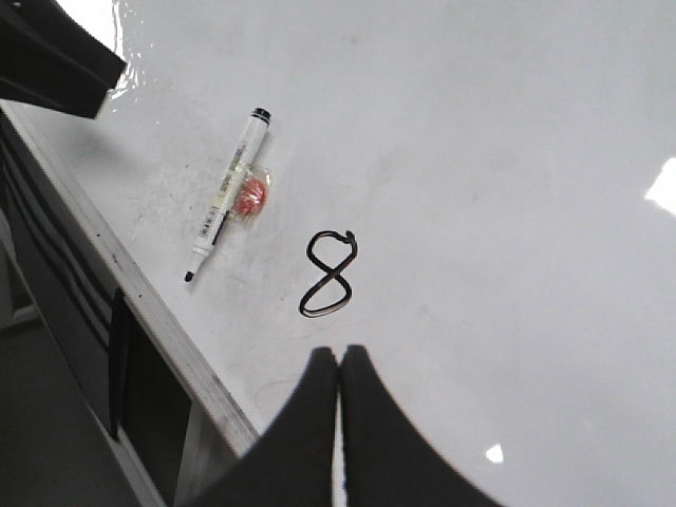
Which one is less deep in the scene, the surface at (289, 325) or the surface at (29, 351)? Pretty sure it's the surface at (289, 325).
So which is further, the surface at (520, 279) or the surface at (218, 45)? It's the surface at (218, 45).
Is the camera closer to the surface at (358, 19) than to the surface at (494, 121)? No
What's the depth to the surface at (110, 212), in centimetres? Roughly 44.7 centimetres.
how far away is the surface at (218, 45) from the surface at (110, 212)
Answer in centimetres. Looks like 17.3 centimetres.
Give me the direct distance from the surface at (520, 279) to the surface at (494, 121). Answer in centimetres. Roughly 10.5 centimetres.
